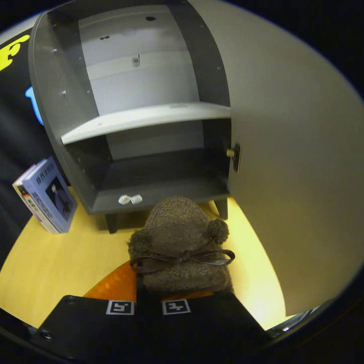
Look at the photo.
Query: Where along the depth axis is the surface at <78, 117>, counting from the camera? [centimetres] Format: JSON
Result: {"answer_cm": 30.7}
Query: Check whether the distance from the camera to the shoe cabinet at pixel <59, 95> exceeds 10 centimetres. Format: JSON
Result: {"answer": true}
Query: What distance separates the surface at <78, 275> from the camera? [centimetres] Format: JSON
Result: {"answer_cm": 29.0}
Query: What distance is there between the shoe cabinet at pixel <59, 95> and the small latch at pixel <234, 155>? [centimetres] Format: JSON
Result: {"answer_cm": 36.9}
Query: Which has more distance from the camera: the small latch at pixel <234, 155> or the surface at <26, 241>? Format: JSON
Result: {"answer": "surface at <26, 241>"}
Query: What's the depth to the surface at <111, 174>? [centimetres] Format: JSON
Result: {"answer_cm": 48.7}
